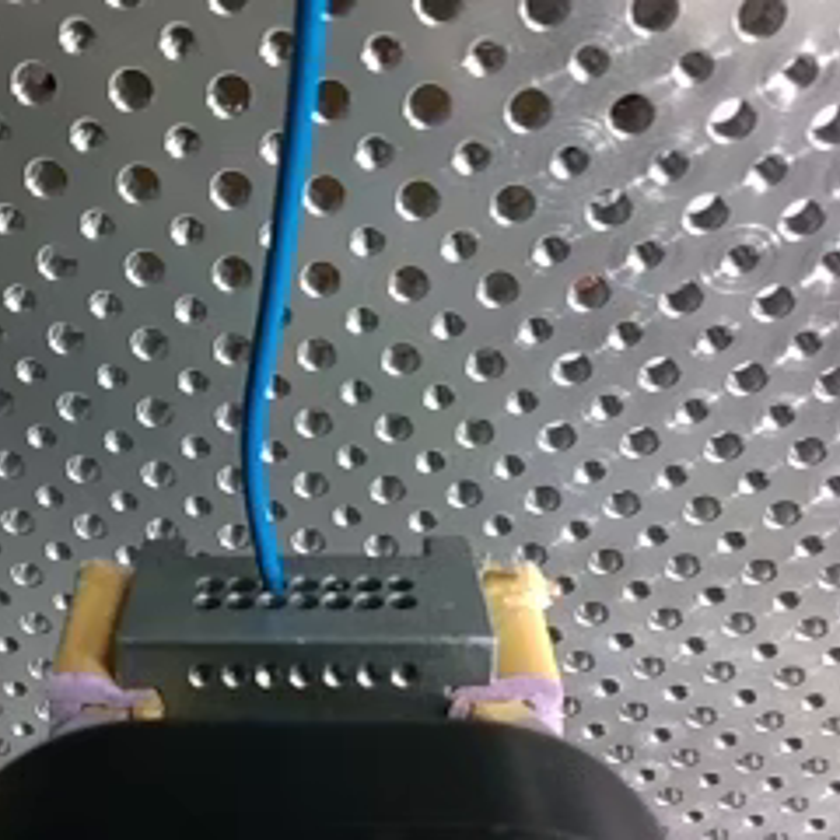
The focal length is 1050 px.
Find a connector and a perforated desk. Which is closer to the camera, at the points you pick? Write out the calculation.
Connector: at (292, 649), depth ≈ 10.8 cm
Perforated desk: at (684, 351), depth ≈ 24.1 cm
Depths: 10.8 < 24.1
Closer to the camera: connector
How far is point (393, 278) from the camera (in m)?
0.236
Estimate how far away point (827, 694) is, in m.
0.306
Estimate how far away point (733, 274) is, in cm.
22.9
